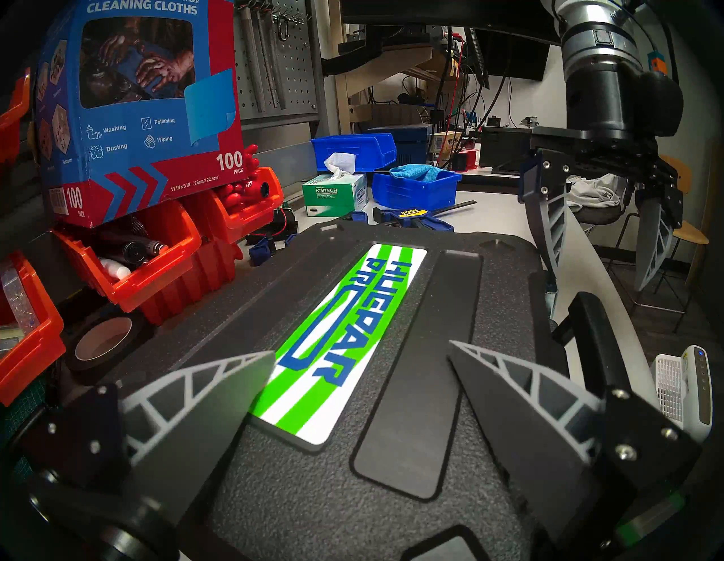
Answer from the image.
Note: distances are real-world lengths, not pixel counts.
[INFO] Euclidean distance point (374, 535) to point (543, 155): 224 mm
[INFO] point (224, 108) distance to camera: 258 mm
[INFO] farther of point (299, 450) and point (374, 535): Point (299, 450)
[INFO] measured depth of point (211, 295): 382 mm
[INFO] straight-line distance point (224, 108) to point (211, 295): 246 mm
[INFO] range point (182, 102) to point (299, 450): 289 mm
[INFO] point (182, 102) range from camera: 213 mm
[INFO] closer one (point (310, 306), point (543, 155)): Point (310, 306)
